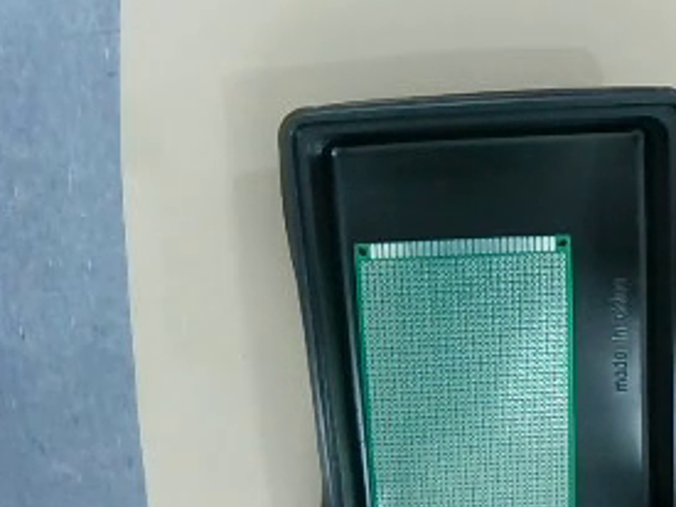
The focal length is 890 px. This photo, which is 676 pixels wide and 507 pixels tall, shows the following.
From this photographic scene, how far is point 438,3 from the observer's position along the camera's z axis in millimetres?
312

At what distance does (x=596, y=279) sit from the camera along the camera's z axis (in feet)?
1.026

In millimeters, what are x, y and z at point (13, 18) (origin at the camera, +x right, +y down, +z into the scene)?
(-481, -347, 1216)

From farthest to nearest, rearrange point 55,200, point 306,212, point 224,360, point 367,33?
point 55,200 → point 224,360 → point 367,33 → point 306,212

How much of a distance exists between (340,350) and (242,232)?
58mm

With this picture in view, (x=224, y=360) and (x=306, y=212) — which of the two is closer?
(x=306, y=212)

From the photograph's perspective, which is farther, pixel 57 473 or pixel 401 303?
pixel 57 473

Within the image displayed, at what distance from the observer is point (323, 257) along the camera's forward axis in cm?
30.2

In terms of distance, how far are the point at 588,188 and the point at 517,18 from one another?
0.067 metres

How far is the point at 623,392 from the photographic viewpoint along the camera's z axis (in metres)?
0.317

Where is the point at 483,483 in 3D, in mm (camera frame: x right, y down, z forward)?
(55, 88, 329)

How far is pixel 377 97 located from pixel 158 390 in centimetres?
14.0

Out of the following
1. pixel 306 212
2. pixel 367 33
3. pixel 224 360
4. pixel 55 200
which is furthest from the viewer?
pixel 55 200

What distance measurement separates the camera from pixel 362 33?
0.316m

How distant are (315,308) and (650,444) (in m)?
0.136

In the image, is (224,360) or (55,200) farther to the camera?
(55,200)

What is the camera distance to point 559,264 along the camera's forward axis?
314mm

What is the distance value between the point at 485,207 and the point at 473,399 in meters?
0.072

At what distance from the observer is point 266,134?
0.324 m

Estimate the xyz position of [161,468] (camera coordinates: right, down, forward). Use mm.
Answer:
(-73, 85, 345)

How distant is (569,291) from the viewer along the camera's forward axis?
0.314m

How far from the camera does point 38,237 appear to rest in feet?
4.114

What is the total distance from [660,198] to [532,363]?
0.078 meters
